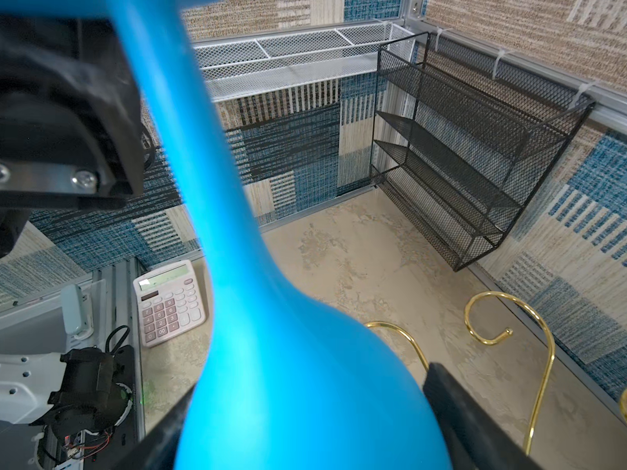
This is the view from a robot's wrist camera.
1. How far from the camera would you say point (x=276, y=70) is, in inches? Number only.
19.4
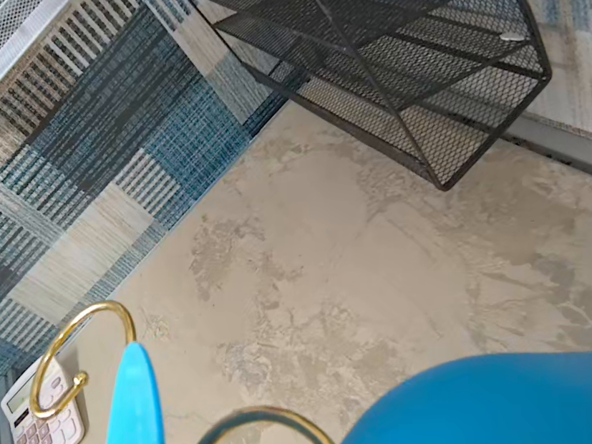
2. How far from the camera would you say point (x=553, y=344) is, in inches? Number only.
17.6
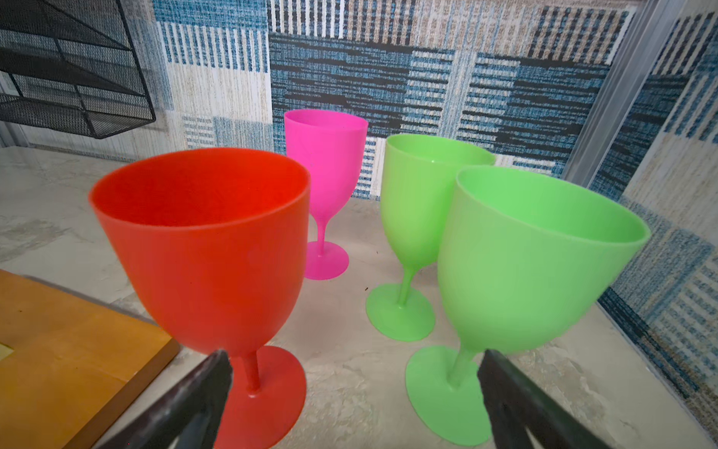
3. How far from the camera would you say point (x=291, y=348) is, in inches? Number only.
9.2
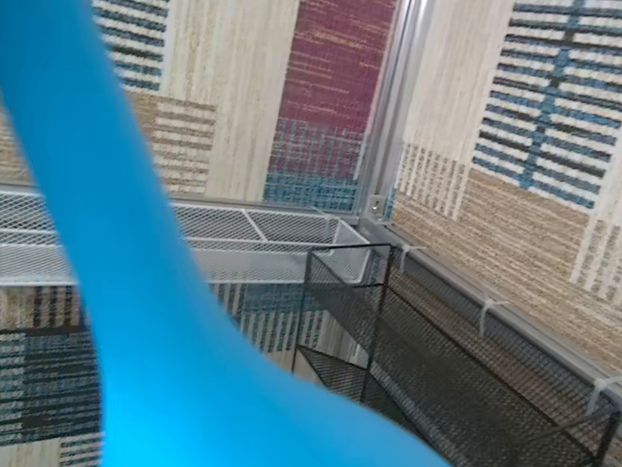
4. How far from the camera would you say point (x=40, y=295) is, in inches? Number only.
23.3
